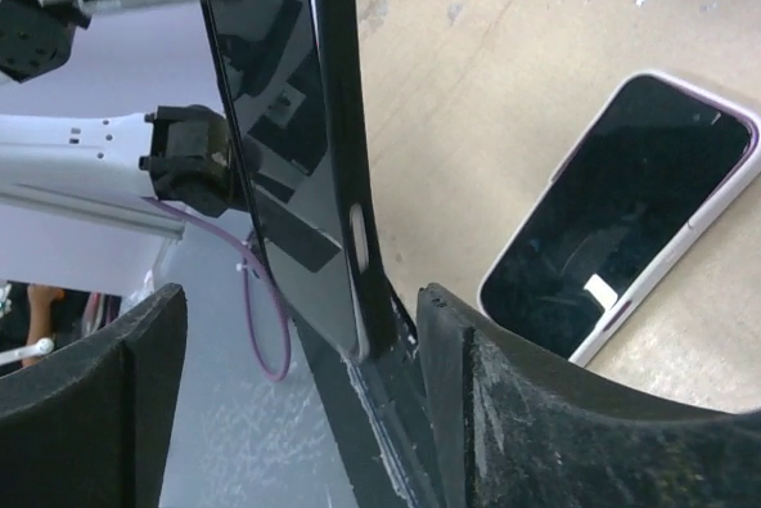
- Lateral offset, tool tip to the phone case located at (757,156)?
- 0.175 m right
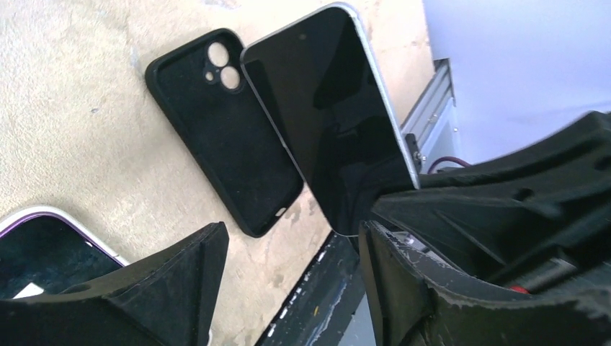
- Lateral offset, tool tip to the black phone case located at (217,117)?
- 0.059 m left
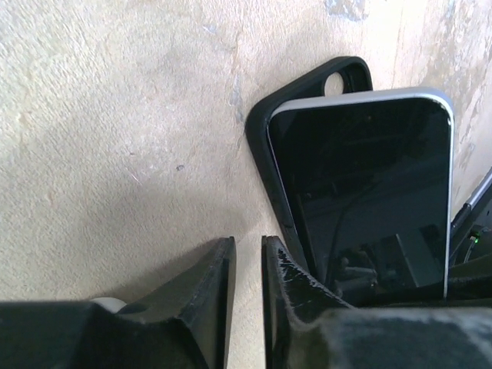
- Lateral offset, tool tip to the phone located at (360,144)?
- 0.047 m right
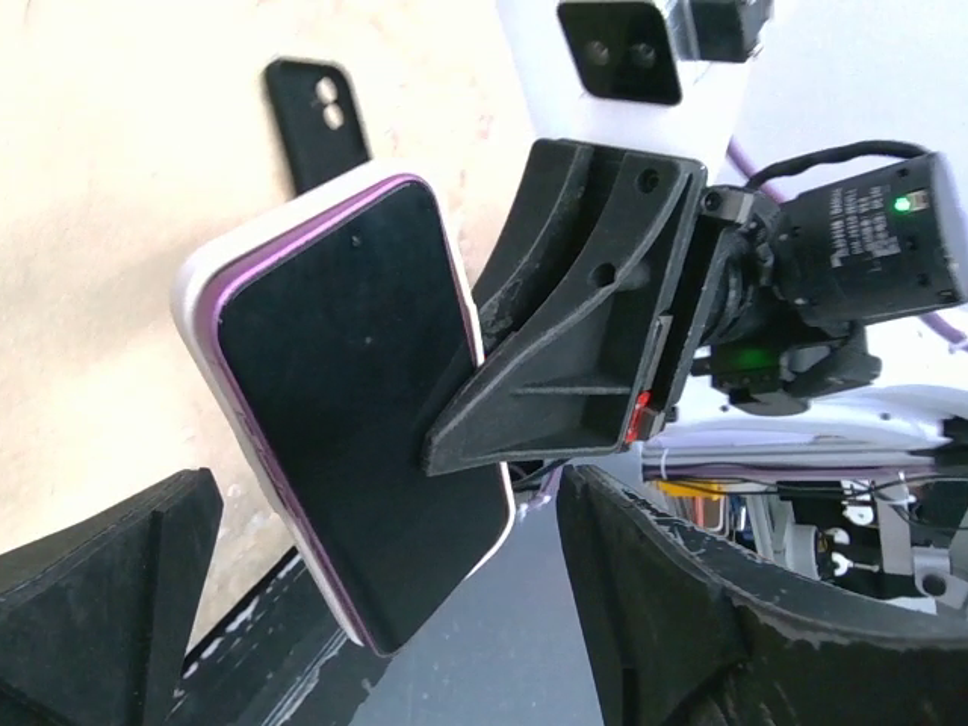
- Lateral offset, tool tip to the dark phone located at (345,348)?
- 0.011 m left
